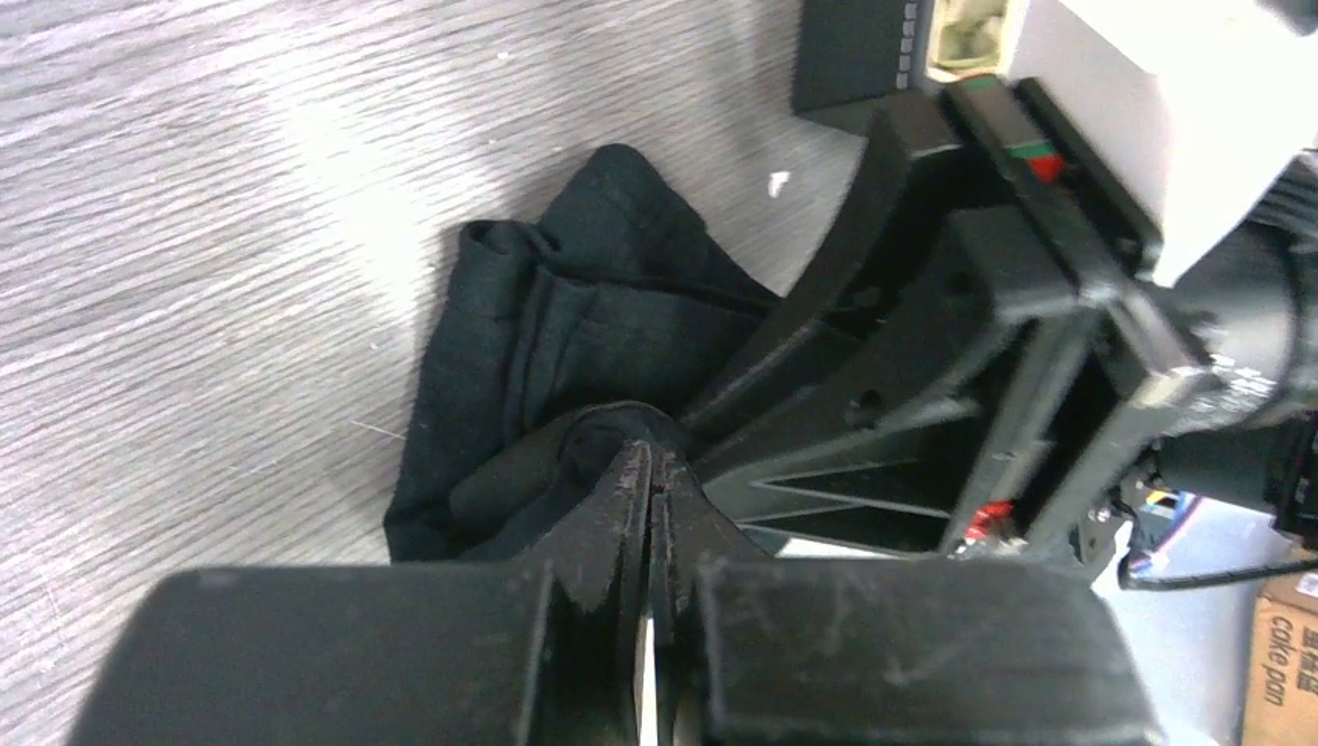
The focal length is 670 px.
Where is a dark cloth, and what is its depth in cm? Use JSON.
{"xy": [602, 311], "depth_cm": 16.6}
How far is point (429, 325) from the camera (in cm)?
16.9
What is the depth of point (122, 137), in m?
0.130
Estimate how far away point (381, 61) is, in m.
0.153
